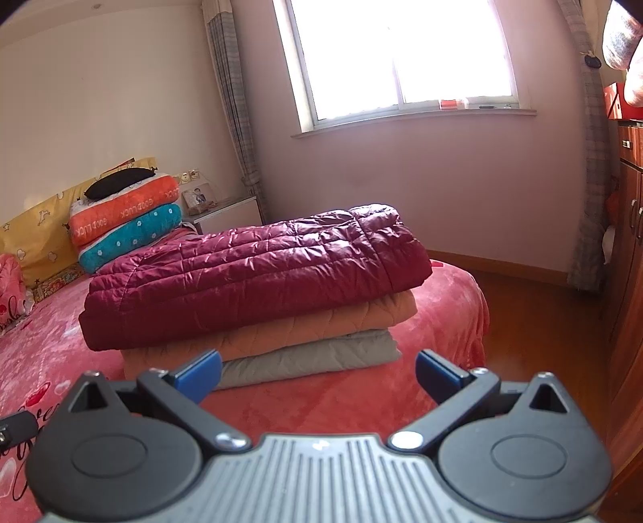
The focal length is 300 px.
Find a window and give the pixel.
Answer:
(402, 60)

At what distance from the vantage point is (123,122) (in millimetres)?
1511

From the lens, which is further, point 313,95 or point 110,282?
point 313,95

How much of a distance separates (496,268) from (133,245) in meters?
1.985

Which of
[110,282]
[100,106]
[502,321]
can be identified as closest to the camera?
[110,282]

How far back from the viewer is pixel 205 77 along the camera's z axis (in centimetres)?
181.7

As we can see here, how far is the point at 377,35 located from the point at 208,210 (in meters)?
1.626

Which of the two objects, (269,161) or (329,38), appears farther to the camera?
(269,161)

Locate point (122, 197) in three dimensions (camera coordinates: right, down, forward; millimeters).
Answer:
(-1055, -444, 1260)

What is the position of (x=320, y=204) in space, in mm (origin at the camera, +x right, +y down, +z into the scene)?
(-22, -530, 1996)

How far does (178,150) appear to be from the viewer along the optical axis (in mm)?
1879

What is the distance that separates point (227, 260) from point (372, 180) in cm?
151.1

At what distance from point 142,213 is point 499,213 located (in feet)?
6.215

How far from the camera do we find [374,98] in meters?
1.523

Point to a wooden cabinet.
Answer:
(631, 258)

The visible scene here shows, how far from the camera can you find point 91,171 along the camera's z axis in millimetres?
1449

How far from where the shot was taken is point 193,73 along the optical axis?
68.31 inches

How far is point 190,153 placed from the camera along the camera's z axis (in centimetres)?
194.8

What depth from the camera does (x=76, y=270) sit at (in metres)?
1.300
